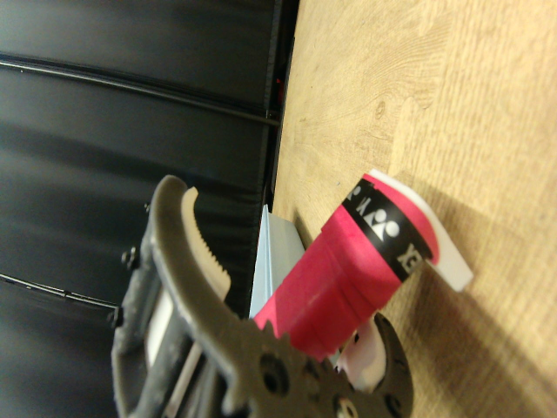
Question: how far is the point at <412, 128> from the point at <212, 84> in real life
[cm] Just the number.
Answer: 56.6

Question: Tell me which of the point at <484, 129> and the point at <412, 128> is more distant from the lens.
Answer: point at <412, 128>

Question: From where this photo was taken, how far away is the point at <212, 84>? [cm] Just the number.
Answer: 59.0

